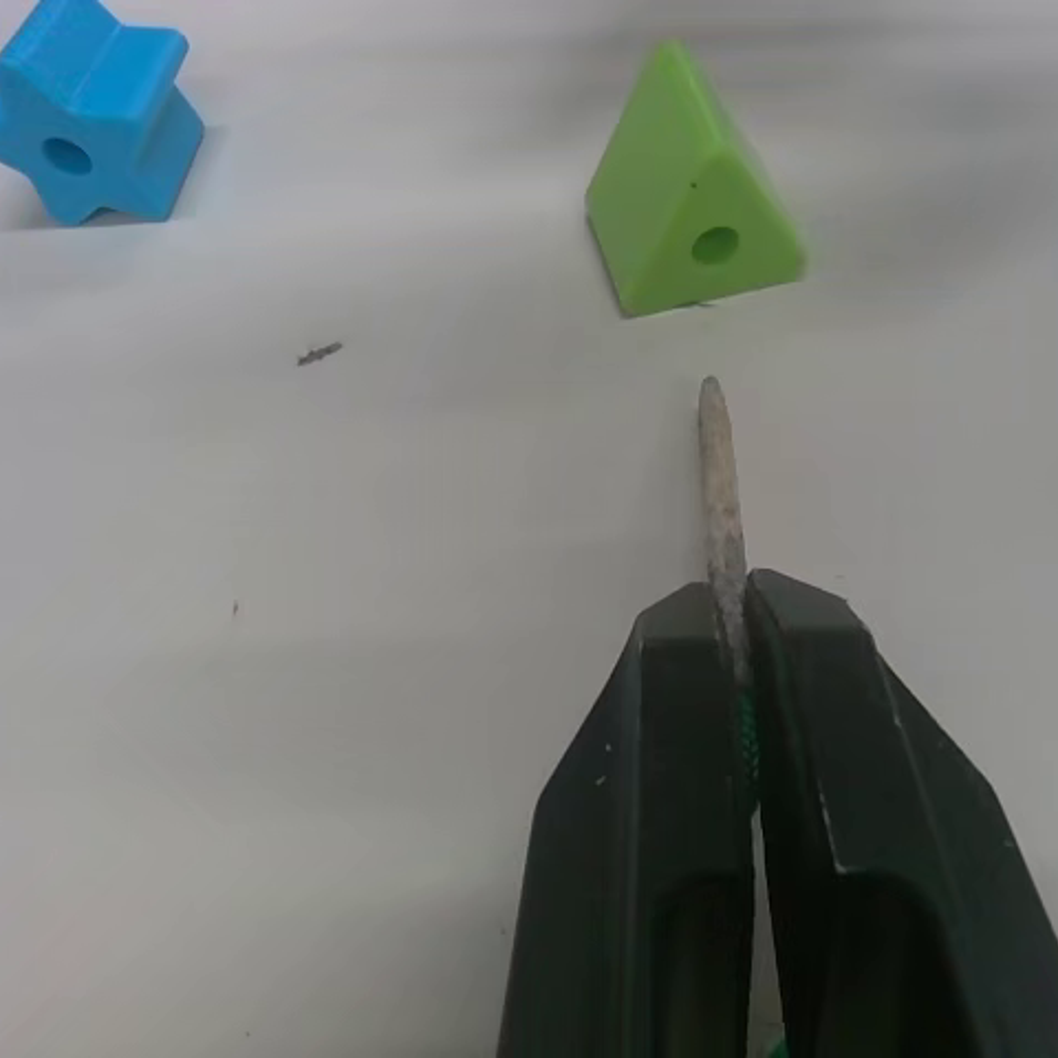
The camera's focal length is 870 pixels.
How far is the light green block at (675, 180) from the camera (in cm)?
13.6
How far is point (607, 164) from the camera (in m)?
0.145
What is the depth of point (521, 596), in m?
0.113
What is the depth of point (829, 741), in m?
0.068
